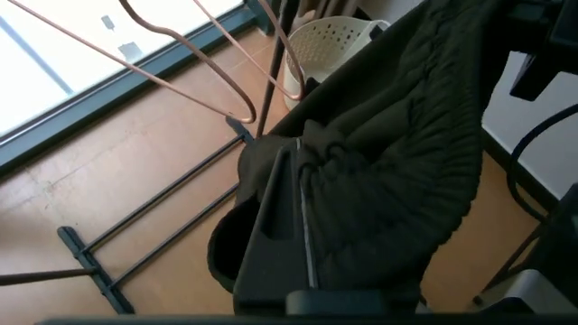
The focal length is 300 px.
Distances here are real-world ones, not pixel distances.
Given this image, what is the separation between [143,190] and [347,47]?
1064 mm

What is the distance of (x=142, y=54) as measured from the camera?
128.0 cm

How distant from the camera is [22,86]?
102.3 cm

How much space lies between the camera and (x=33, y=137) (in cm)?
109.9

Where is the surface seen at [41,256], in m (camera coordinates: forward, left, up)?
(1.029, 0.866, -0.332)

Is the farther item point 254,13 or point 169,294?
point 254,13

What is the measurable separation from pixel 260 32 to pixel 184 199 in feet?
3.030

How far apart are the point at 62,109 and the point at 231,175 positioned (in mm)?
707

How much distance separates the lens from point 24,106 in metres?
1.086

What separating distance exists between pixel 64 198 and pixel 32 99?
38.4 centimetres

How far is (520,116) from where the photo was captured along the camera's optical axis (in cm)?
129.8

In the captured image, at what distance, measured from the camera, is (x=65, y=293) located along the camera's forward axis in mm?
1012

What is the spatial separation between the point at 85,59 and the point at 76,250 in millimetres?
724

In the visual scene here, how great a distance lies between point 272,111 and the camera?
1372 millimetres

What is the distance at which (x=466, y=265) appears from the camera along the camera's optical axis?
4.238ft

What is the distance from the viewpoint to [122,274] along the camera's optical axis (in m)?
1.053

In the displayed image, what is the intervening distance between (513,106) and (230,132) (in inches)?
49.34

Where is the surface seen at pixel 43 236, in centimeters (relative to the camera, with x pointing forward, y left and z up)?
(104.9, 87.3, -26.7)

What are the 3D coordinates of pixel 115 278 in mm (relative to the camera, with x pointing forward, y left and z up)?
(1046, 614, -415)
